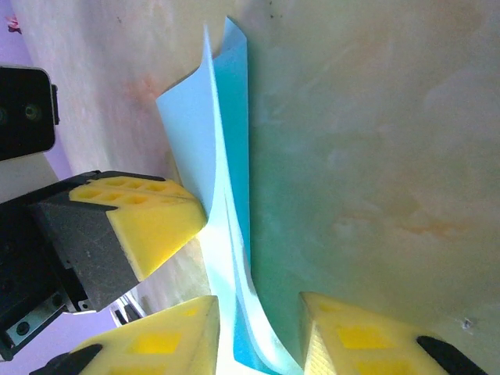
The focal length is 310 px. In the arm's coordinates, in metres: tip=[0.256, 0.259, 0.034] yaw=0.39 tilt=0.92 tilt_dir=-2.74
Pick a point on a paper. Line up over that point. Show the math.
Paper: pixel (204, 111)
Going straight down, the gripper lands at: (308, 275)
Error right in the picture ≈ -0.053 m
Error up in the picture ≈ 0.050 m
Picture right, in the arm's axes = (cos(yaw), sin(yaw)) = (cos(0.39), sin(0.39)) = (0.925, 0.380)
Picture up, in the arm's axes = (-sin(yaw), cos(yaw)) = (-0.380, 0.925)
Move = error right × picture right + error up × picture up = -0.053 × (0.925, 0.380) + 0.050 × (-0.380, 0.925) = (-0.068, 0.026) m
Goal = tip + move = (0.256, 0.259) + (-0.068, 0.026) = (0.188, 0.285) m
Length of the move = √((-0.068)² + 0.026²) = 0.073 m
Already lined up (within 0.02 m)? 0.073 ≥ 0.02, so no
